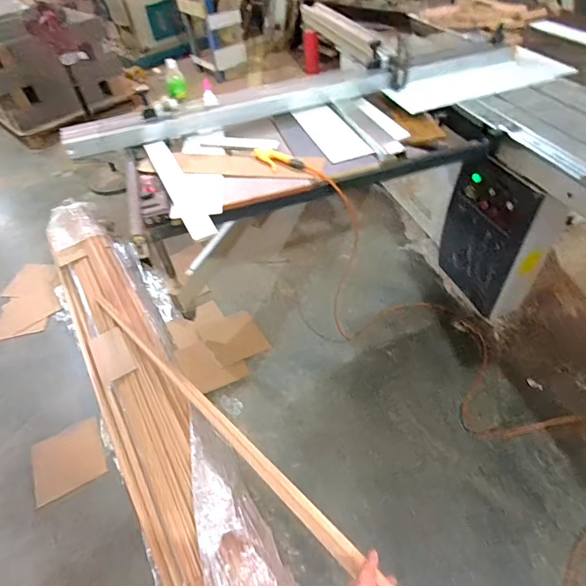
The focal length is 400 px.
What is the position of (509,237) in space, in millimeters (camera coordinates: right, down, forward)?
(813, -209, 1483)

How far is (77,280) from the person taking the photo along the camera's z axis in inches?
78.30

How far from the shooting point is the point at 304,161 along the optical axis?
49.36 inches

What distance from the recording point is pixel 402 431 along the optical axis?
4.813 ft

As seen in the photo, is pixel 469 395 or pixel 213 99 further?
pixel 469 395

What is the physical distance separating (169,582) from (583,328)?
5.996ft

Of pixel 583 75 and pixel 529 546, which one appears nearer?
pixel 529 546

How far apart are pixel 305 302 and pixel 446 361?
682mm

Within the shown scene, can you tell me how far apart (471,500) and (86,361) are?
1586 mm

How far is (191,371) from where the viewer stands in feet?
5.43

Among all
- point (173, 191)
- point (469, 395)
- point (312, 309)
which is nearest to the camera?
point (173, 191)

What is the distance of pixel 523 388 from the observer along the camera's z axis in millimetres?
1579

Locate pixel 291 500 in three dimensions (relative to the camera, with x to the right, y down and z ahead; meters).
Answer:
(-0.004, 0.399, 0.758)

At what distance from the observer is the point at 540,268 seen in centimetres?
186.3

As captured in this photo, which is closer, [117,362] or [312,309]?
[117,362]

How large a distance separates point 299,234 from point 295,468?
1240 millimetres

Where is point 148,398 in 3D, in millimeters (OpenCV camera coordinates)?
(-537, 394, 1473)

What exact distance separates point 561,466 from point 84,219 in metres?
2.44

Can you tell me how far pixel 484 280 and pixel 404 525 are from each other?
3.300 ft

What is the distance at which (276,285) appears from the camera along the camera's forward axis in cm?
208.9

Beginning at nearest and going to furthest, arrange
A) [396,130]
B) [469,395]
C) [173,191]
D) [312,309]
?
[173,191] < [396,130] < [469,395] < [312,309]

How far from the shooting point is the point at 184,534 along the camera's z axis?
1.18 meters

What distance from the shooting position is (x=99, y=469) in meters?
1.47
